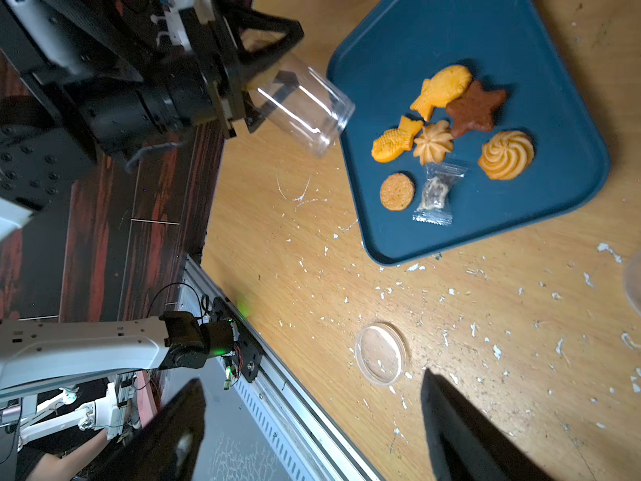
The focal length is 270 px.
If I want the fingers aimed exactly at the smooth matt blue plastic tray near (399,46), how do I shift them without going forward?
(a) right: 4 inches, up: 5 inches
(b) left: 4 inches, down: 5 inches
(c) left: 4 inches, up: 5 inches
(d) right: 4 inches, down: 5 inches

(a)

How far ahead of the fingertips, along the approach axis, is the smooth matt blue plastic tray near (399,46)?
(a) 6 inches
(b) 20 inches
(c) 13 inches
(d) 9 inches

(c)

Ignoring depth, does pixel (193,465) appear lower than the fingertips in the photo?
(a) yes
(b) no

(a)

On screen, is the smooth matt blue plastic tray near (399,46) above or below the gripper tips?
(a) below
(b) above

(b)

